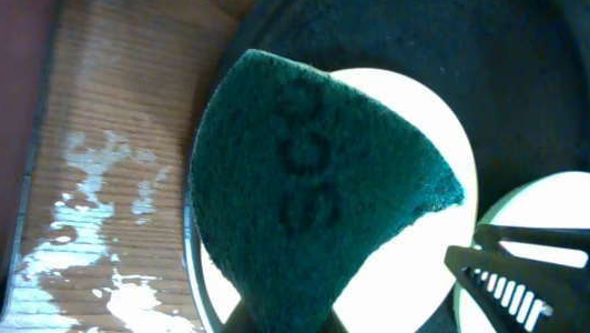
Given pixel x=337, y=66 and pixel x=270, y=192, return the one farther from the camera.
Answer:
pixel x=337, y=66
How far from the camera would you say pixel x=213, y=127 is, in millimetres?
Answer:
76
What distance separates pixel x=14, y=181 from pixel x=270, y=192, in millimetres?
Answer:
153
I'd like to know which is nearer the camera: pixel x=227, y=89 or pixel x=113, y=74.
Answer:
pixel x=227, y=89
